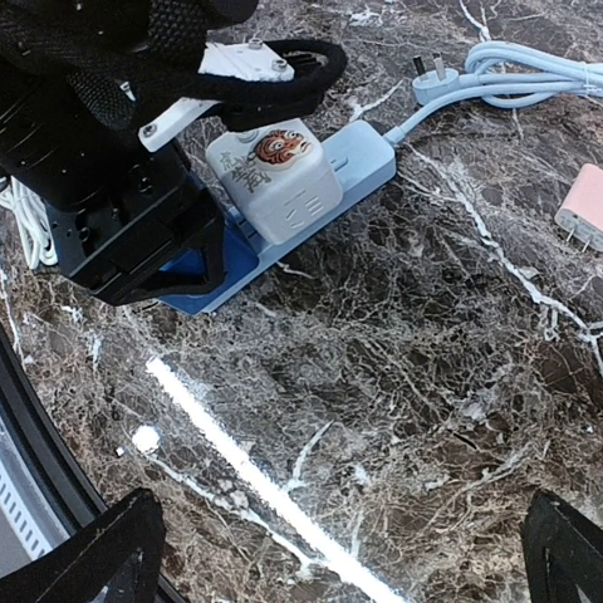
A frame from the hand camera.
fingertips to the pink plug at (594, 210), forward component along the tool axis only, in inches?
Approx. 7.0 inches
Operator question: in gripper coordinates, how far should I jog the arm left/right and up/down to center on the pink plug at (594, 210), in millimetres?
Right: 159 millimetres, then up: 37 millimetres
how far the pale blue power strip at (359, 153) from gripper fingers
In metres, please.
Approx. 0.237 metres
